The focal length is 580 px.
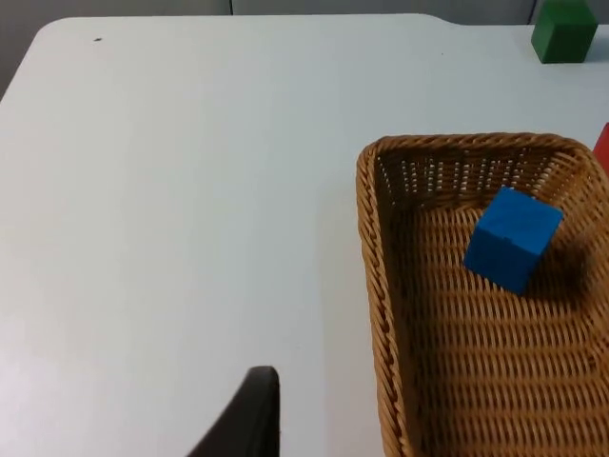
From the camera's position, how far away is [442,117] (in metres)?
0.622

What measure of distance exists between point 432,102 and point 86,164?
36.8cm

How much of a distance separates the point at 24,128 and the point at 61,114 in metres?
0.040

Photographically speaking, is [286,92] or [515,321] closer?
[515,321]

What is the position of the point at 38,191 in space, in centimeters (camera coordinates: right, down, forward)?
(-25.5, -4.5, 55.8)

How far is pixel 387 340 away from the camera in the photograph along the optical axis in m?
0.380

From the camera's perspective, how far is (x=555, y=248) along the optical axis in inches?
19.32

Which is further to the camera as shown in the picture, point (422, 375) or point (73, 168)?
point (73, 168)

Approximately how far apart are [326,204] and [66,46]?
1.352 feet

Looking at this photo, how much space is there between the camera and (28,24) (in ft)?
2.715

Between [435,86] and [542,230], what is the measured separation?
28.0 centimetres

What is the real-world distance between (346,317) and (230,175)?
195 millimetres

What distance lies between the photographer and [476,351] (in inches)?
17.07

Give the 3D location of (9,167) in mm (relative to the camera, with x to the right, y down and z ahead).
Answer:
(-293, -71, 580)

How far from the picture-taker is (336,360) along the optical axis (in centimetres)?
43.9

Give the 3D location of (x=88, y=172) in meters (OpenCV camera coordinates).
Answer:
(-0.214, -0.065, 0.574)

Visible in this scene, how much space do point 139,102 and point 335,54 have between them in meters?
0.235

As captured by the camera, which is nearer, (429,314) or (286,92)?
(429,314)

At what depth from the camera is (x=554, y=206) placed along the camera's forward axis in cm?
50.7

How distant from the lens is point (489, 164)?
506mm

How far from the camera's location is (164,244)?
51.4 centimetres
